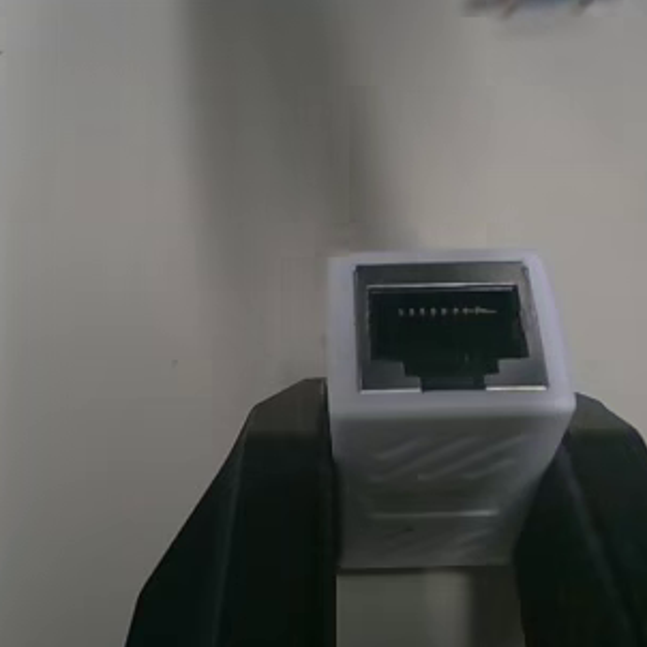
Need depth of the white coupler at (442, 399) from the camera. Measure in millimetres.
72 mm, roughly.
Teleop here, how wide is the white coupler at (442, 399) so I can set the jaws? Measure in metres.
My estimate is 0.021 m.
